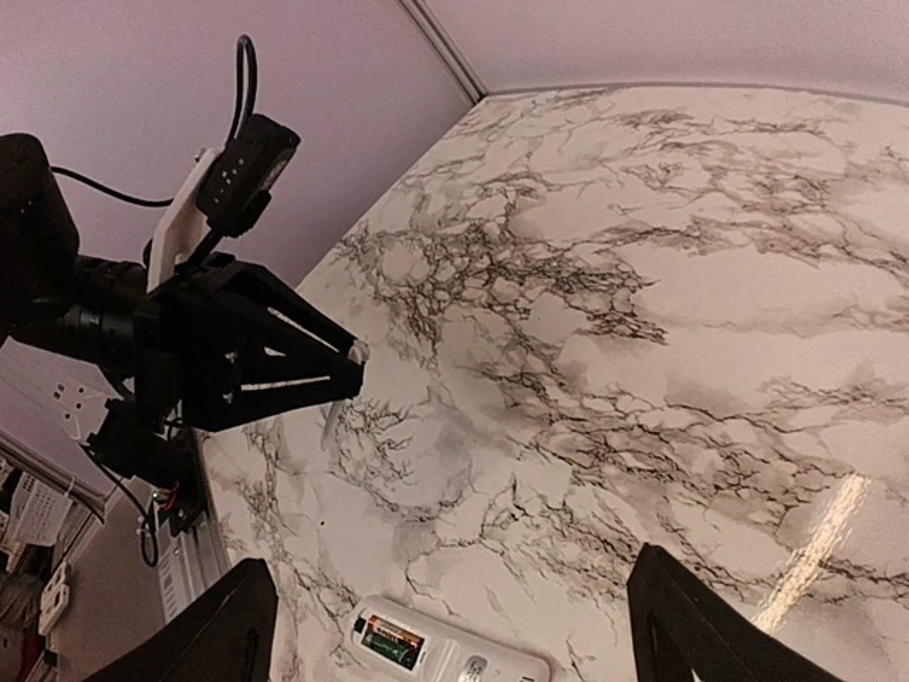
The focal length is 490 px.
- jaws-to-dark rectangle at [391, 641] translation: 3.4 cm left, 19.1 cm down, 8.7 cm forward
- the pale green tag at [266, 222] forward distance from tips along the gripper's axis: Not visible
